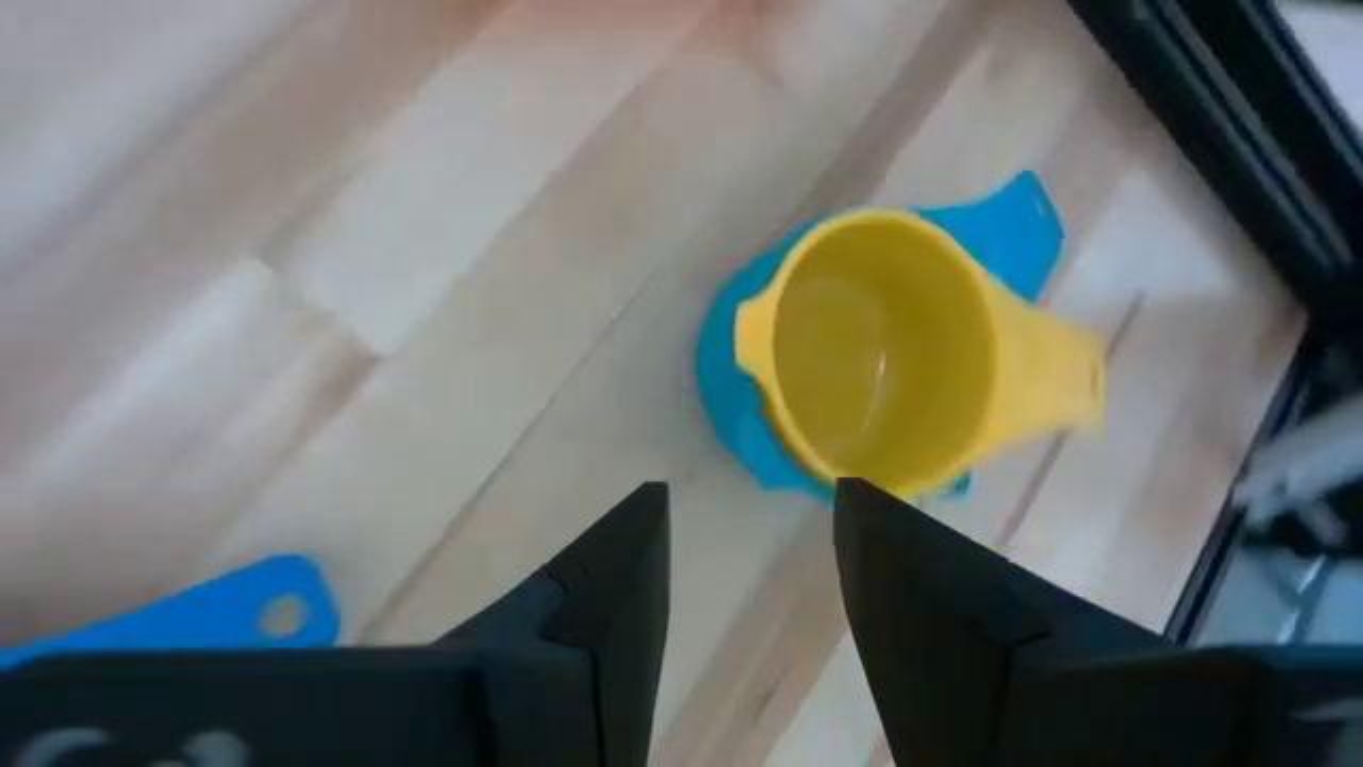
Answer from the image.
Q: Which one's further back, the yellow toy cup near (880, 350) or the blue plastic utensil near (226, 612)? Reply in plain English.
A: Of the two, the yellow toy cup near (880, 350) and the blue plastic utensil near (226, 612), the farther is the yellow toy cup.
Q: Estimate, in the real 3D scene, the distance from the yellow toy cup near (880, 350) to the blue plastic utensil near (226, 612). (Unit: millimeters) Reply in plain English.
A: In the real scene, the yellow toy cup near (880, 350) and the blue plastic utensil near (226, 612) are separated by 201mm, point to point.
